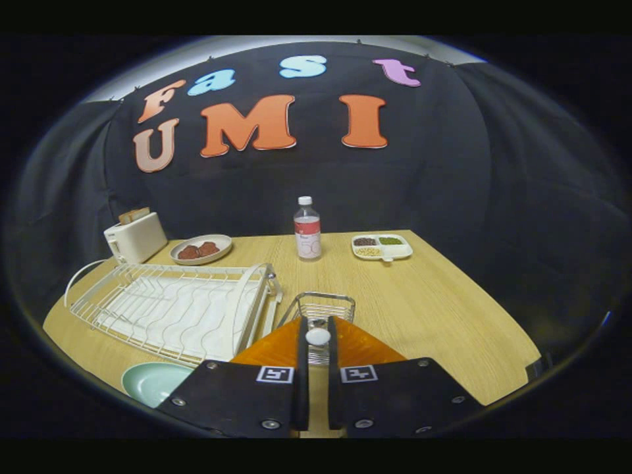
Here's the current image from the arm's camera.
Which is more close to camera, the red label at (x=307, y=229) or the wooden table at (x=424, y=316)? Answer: wooden table
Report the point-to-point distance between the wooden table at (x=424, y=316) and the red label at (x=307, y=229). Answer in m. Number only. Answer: 0.333
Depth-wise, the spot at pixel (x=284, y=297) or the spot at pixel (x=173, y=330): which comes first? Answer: spot at pixel (x=173, y=330)
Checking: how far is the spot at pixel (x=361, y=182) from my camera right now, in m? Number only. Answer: 0.649
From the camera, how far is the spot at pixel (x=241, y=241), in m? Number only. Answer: 0.628
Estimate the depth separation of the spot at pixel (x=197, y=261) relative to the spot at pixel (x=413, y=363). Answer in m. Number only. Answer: 0.389
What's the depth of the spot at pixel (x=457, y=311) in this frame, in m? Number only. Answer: 0.267
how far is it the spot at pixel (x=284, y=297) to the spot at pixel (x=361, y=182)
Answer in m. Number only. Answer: 0.491
